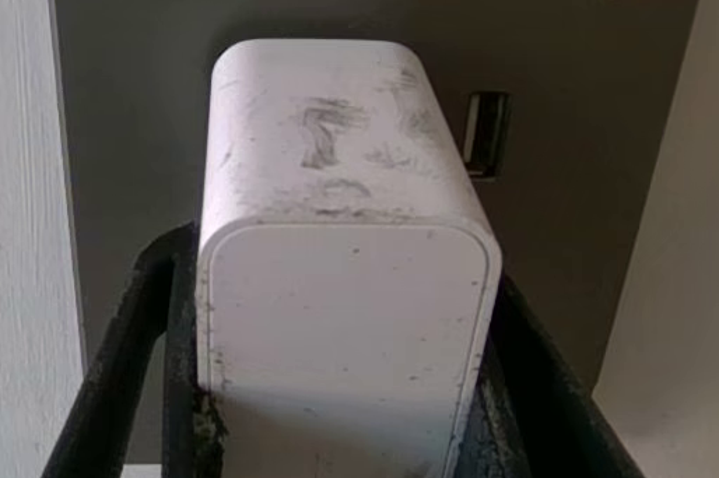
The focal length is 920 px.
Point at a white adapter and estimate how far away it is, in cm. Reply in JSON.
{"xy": [344, 290], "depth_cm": 9.3}
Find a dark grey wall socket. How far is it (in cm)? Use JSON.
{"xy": [544, 14], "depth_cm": 12.1}
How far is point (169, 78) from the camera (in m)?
0.124
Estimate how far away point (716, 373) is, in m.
0.161
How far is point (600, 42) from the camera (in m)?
0.123
